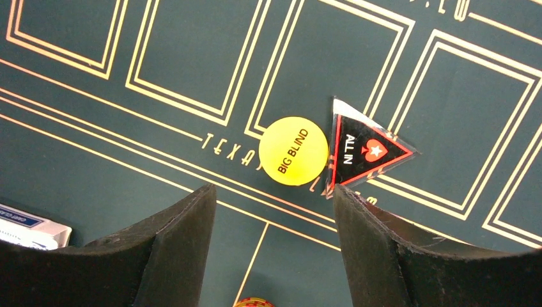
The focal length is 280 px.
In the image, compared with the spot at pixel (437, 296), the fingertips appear higher.
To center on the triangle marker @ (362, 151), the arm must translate right.
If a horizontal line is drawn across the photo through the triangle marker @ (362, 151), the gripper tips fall below it.
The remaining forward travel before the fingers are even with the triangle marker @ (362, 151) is 4.8cm.
